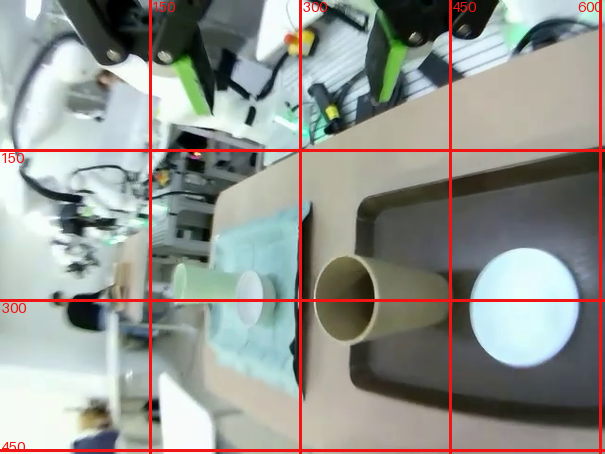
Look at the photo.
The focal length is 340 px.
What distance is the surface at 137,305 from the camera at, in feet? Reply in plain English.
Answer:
About 6.4 feet.
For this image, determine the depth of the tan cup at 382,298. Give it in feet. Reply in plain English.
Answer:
Close to 0.9 feet.
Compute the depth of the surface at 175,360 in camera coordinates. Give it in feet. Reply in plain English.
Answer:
Maybe 12.9 feet.
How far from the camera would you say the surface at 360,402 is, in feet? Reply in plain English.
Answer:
It's roughly 1.6 feet from the lens.
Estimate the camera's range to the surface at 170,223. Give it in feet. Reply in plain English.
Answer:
About 7.2 feet.
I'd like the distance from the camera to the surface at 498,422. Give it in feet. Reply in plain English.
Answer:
Maybe 1.0 feet.
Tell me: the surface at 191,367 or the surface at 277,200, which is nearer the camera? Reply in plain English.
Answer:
The surface at 277,200, it seems.
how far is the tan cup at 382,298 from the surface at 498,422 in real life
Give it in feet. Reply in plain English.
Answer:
Approximately 0.8 feet.
